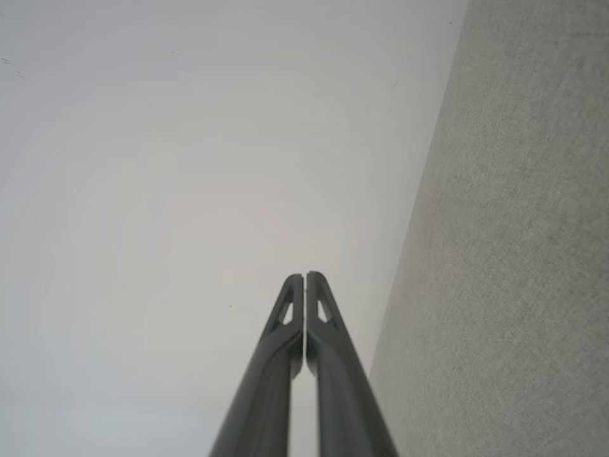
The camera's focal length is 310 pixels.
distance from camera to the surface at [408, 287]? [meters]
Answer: 0.405 m
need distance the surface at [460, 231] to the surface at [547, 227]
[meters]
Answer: 0.095 m
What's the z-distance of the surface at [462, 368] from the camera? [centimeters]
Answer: 25.6 cm
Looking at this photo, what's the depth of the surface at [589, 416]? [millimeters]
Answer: 146 mm
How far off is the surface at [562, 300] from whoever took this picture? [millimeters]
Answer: 164 mm
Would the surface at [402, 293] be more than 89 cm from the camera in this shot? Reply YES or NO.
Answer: NO
